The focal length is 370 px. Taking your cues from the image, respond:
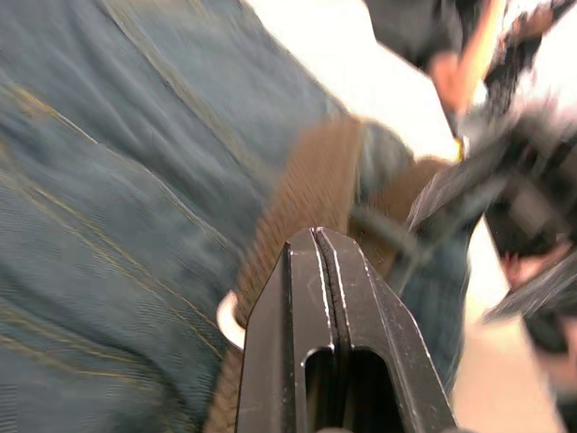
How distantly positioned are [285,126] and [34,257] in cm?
19.1

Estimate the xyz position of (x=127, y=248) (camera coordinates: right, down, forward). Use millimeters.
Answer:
(-61, 12, 140)

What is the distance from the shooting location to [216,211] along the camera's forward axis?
0.579 ft

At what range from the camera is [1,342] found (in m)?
0.103

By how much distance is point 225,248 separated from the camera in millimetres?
164

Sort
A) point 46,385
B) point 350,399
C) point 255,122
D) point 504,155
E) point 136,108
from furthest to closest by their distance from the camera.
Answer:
point 255,122, point 136,108, point 504,155, point 46,385, point 350,399

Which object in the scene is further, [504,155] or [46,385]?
[504,155]

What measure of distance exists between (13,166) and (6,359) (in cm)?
7.4

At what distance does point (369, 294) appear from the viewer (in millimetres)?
67

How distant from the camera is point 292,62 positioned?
0.365 meters

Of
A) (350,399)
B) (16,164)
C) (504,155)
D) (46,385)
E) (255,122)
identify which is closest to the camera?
(350,399)

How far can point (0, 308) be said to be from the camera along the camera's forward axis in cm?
10.7

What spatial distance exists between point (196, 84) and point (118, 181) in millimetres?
116

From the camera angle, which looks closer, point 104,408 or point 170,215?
point 104,408

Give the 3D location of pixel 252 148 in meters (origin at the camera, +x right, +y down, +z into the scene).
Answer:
(-0.023, -0.043, 0.233)

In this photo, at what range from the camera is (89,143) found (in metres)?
0.165

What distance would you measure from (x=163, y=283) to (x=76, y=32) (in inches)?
6.62

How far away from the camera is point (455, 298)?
0.617 feet

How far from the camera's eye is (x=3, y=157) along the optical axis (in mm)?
138

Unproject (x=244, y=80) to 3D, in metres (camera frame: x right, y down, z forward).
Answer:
(-0.034, -0.108, 0.290)

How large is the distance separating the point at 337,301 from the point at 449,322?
0.144m

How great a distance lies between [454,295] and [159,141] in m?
0.172

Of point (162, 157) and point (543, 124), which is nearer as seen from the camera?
point (543, 124)
